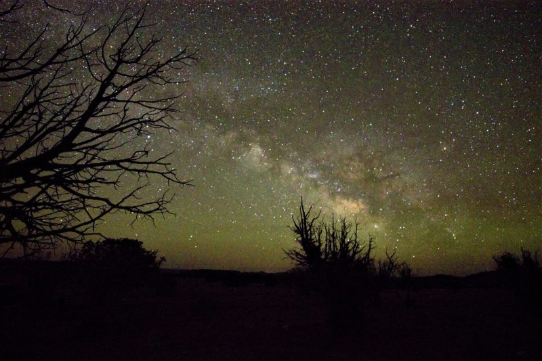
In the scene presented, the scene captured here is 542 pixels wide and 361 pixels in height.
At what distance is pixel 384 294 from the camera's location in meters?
23.5

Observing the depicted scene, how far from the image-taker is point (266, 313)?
13836 millimetres

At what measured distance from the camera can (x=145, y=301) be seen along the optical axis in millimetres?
18047

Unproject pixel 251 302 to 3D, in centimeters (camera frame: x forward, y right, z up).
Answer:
(1830, -101, -618)

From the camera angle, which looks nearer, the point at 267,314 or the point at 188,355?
the point at 188,355

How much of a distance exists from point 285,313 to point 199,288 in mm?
16351

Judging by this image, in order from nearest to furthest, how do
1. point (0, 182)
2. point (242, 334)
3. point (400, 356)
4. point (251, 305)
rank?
point (0, 182), point (400, 356), point (242, 334), point (251, 305)

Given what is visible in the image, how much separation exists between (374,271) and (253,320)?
440 centimetres

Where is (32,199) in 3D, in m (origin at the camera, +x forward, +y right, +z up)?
(3.08, -2.03, -0.16)

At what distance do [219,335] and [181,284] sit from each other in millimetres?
24940

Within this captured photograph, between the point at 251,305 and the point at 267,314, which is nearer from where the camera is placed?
the point at 267,314

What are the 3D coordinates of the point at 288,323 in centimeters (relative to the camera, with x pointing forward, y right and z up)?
(1138, 57, -451)

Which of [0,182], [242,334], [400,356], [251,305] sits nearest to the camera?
[0,182]

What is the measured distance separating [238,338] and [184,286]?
22.1 meters

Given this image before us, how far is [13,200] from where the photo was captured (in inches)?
122

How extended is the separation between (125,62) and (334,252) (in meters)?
8.29

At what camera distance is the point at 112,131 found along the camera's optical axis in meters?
3.46

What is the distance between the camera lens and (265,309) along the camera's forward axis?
1540 centimetres

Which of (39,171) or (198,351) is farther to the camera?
(198,351)

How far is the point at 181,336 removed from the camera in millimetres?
9570

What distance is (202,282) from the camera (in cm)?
3897

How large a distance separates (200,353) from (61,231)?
5.70m

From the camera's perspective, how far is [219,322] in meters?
11.9
